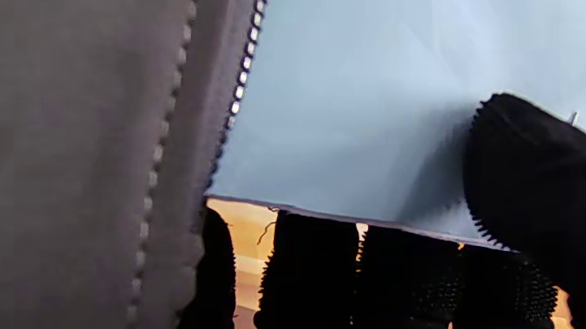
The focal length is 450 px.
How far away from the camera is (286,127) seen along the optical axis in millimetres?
84

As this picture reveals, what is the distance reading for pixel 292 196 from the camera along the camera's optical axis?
84 mm

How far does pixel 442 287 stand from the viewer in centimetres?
9.6

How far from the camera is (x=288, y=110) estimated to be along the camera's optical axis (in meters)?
0.08

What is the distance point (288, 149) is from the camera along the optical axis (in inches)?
3.31

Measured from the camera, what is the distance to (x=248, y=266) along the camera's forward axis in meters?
0.51

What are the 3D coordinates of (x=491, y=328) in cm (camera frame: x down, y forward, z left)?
(3.8, 9.4, -4.6)

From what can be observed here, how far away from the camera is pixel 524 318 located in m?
0.09

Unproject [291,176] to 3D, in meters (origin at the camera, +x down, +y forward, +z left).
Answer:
(0.002, 0.084, 0.000)

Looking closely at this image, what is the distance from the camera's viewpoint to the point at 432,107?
9.2 cm

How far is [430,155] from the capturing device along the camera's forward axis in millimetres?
92

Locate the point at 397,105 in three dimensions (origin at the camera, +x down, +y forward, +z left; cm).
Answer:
(-1.2, 9.0, -2.2)
